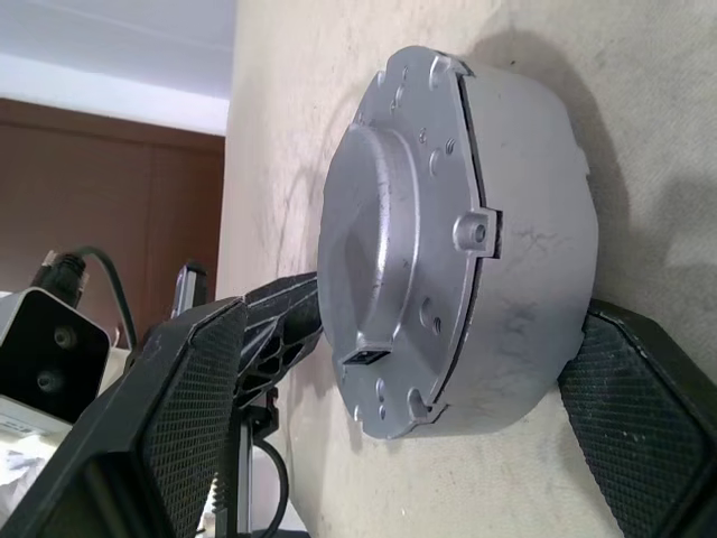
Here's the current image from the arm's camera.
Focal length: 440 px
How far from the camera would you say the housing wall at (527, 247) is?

0.076 metres

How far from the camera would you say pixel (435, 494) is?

0.137 metres

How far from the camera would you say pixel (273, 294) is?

0.145 metres

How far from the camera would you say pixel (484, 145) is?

0.076 metres

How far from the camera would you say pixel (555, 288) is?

0.078 metres

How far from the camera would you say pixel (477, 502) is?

0.118 metres

